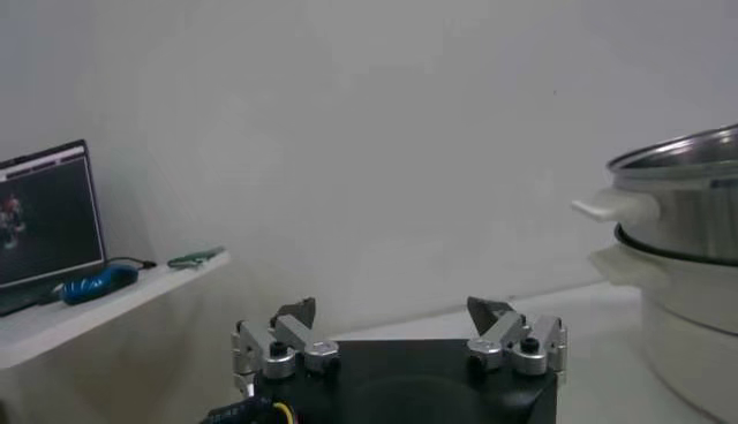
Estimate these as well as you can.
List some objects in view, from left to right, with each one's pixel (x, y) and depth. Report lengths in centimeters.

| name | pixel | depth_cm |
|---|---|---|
| black laptop | [51, 235] | 72.2 |
| blue computer mouse | [115, 277] | 47.9 |
| white electric steamer pot | [674, 204] | 28.2 |

